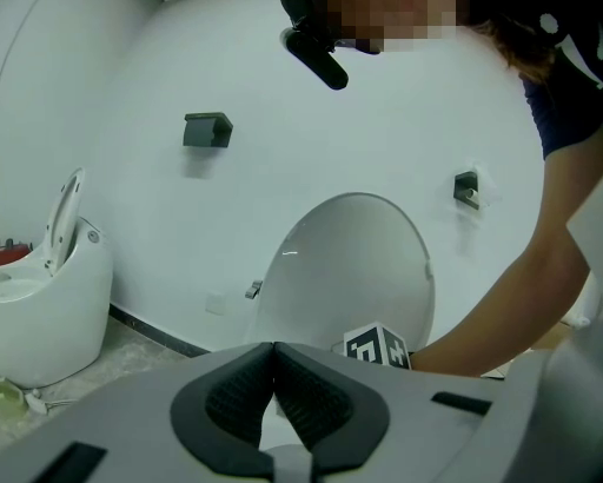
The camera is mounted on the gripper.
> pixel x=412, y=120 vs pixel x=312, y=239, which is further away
pixel x=412, y=120
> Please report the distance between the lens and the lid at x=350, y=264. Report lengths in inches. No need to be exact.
14
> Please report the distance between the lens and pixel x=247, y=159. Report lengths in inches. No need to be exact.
27
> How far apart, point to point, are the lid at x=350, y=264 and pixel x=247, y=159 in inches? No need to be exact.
24
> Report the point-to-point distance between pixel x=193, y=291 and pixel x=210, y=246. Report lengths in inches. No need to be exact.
9
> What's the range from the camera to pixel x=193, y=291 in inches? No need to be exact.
28
